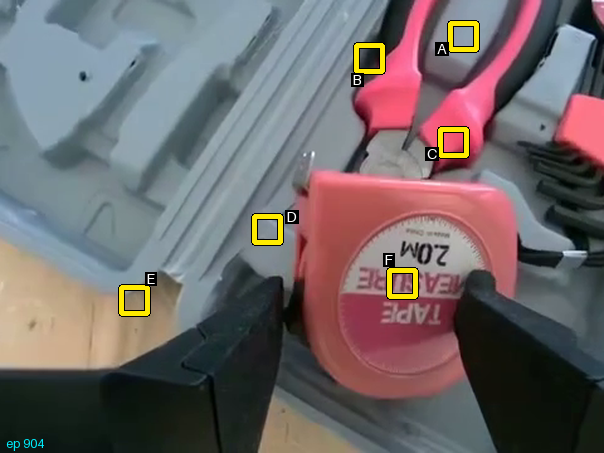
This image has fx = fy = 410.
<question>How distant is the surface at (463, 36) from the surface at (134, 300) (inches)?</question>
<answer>Approx. 5.6 inches.</answer>
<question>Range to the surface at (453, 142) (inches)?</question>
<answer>Approx. 4.9 inches.</answer>
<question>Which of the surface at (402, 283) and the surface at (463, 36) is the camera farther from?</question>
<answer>The surface at (463, 36).</answer>
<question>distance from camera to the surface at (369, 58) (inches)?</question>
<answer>Approx. 5.5 inches.</answer>
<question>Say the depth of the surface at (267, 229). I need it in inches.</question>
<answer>Approx. 4.8 inches.</answer>
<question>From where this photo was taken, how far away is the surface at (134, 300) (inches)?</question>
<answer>Approx. 5.5 inches.</answer>
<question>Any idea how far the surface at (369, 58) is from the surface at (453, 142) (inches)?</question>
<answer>Approx. 1.7 inches.</answer>
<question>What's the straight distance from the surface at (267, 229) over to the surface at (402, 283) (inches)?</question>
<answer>Approx. 1.7 inches.</answer>
